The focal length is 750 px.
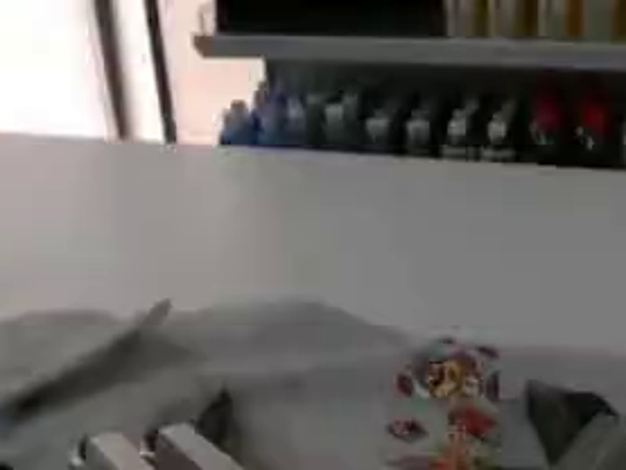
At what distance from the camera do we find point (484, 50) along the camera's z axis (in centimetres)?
116.5

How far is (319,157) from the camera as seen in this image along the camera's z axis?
52.3cm

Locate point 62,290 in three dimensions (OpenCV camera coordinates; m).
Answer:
(-0.121, 0.027, 0.372)

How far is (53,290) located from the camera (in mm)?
373

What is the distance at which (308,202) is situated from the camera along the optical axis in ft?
1.48

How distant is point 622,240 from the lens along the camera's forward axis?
1.224 ft

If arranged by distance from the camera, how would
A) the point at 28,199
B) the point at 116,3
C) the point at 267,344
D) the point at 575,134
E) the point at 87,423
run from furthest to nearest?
the point at 116,3 > the point at 575,134 > the point at 28,199 > the point at 267,344 > the point at 87,423

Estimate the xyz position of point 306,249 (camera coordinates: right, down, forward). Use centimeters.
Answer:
(-0.3, 0.8, 39.2)

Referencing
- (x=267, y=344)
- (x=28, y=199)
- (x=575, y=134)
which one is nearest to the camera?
(x=267, y=344)

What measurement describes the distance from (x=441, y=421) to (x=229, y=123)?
1208 millimetres

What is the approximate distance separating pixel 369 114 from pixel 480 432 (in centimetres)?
116.6

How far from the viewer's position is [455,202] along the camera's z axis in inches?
17.04

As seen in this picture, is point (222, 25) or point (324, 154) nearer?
point (324, 154)

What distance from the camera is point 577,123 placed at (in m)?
1.19

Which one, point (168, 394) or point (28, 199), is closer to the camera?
point (168, 394)

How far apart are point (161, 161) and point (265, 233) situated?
160mm

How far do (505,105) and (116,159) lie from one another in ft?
3.04

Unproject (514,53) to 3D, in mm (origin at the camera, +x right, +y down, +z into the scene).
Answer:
(314, -282, 1149)

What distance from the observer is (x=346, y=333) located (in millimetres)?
315

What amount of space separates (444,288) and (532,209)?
4.11 inches

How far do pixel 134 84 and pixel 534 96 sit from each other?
1.31 m

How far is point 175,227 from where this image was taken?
433 millimetres

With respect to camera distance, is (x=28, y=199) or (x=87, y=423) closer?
(x=87, y=423)
